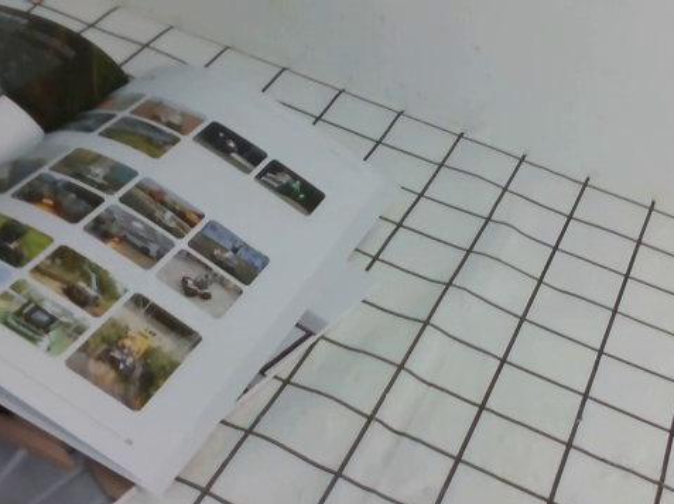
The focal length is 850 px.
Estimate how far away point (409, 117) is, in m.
0.64
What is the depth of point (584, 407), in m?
0.47
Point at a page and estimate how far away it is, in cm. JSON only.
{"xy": [116, 278], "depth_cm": 42.9}
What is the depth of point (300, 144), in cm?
55.6
